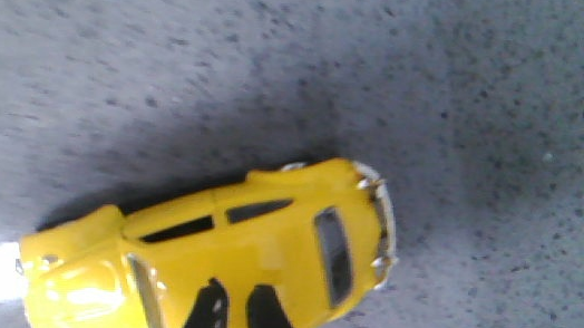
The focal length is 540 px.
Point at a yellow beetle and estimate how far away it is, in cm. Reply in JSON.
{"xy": [114, 279], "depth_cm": 13.7}
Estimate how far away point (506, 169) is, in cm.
18.0
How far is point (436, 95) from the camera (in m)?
0.174
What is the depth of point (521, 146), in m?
0.179
